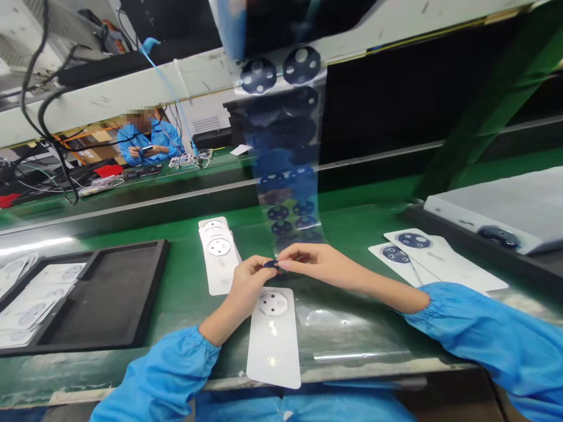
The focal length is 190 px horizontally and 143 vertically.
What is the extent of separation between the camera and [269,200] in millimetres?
415

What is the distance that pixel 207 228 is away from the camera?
45.0 cm

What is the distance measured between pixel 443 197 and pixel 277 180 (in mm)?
350

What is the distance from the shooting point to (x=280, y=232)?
0.456m

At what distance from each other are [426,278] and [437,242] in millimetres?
115

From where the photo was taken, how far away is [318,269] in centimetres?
30.4

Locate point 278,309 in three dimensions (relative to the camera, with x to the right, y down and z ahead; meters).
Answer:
(-0.006, 0.236, 0.346)

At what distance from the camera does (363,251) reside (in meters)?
0.470

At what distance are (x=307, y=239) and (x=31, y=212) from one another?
5.042ft

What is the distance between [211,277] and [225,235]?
126 millimetres

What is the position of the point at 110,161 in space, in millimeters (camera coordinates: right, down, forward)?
(-1326, -525, 1172)

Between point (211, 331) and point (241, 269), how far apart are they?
12.2cm

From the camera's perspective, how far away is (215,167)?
973 mm

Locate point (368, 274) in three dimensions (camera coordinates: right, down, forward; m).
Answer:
(0.113, 0.117, 0.300)

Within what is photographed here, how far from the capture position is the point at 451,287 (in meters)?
0.335

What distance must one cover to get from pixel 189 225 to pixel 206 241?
0.589ft

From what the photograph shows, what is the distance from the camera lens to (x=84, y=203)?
86.1cm

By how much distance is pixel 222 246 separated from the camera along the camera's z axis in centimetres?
41.7
